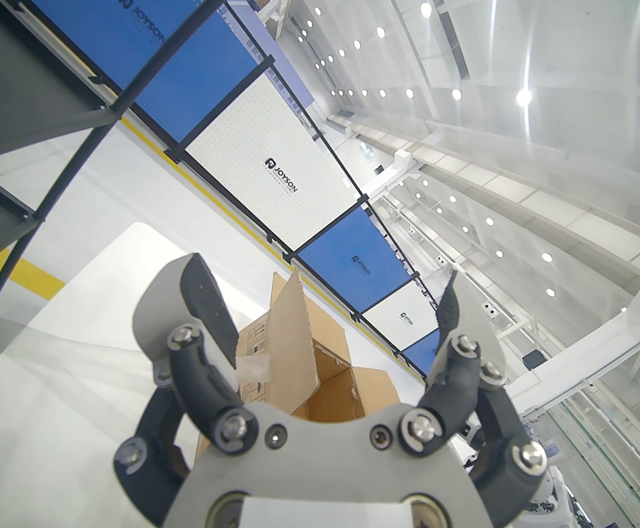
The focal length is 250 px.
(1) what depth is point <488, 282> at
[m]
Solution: ~7.222 meters
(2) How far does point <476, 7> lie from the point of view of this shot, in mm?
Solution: ~4037 millimeters
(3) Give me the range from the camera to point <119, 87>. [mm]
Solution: ~1866 millimeters
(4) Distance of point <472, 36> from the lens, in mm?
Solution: ~4536 millimeters
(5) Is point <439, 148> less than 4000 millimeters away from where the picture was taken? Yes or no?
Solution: no
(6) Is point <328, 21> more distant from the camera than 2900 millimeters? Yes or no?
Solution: yes
